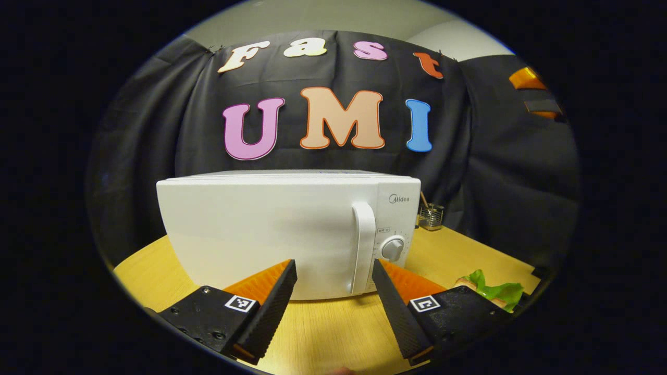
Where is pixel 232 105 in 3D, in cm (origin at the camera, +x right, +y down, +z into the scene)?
(-45.7, -43.8, 56.0)

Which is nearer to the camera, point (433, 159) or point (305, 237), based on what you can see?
point (305, 237)

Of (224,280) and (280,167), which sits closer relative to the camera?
(224,280)

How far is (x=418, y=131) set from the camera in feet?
2.11

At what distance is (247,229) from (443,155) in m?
0.85

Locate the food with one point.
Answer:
(489, 291)

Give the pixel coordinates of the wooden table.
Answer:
(323, 333)

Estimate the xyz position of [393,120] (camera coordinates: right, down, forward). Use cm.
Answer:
(25.9, -34.3, 62.3)

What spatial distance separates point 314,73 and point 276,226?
74.1 cm

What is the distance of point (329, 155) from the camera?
623 mm

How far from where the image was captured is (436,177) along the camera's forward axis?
27.45 inches

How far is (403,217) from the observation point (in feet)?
0.68

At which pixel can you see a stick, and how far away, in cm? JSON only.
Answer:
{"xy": [424, 200], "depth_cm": 60.4}

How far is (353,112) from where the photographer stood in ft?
1.95

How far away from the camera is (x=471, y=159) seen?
683 millimetres

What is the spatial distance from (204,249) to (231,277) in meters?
0.06

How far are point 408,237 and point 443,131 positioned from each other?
745 millimetres

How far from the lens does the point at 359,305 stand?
0.684 feet

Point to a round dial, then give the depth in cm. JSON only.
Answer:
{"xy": [392, 249], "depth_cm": 20.6}

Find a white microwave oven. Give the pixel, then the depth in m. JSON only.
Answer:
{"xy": [271, 234], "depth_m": 0.181}

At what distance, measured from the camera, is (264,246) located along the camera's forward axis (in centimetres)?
18.2

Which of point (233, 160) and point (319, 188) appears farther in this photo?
point (233, 160)
